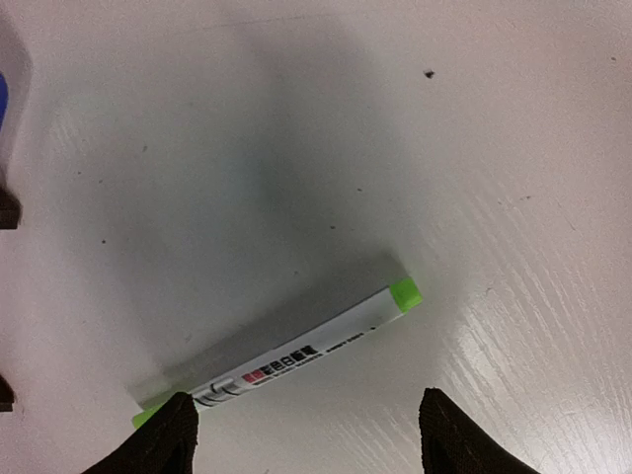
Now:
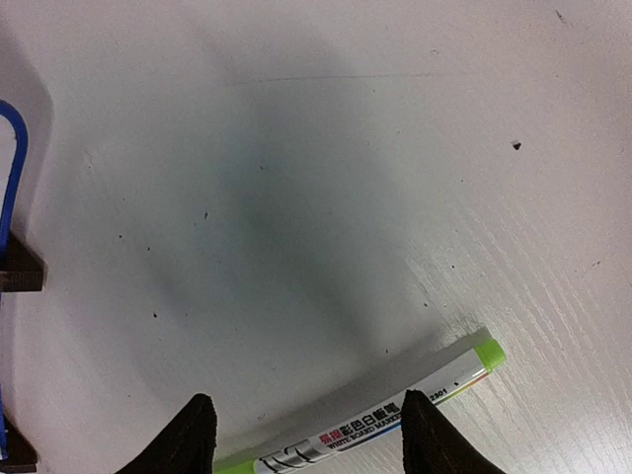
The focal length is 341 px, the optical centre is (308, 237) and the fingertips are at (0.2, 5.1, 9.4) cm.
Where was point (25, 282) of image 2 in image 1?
[3, 221]
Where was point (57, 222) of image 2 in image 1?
[32, 166]
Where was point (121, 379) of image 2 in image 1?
[78, 306]
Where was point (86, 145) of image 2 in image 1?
[60, 98]
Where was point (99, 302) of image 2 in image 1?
[61, 234]
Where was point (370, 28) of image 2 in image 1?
out of view
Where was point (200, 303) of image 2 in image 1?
[140, 228]
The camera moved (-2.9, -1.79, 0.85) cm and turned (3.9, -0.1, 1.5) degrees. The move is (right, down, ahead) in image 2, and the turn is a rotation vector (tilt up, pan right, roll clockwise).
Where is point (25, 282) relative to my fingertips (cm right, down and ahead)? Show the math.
Match in image 1: (3, 221)
Lens distortion: too large to triangulate
Depth by eye ~ 12.8 cm
Right of the camera ~ -14.2 cm
Down from the camera ~ 2.2 cm
Offset = (right, down, depth) - fingertips = (-14.2, 2.2, 12.8) - (0.2, 5.1, 9.4) = (-14.4, -2.9, 3.4) cm
Between the fingers? no
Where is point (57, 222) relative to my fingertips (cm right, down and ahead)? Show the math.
Match in image 1: (32, 166)
Lens distortion: too large to triangulate
Depth by eye ~ 13.4 cm
Right of the camera ~ -12.2 cm
Down from the camera ~ -0.7 cm
Offset = (right, down, depth) - fingertips = (-12.2, -0.7, 13.4) - (0.2, 5.1, 9.4) = (-12.4, -5.8, 4.0) cm
Between the fingers? no
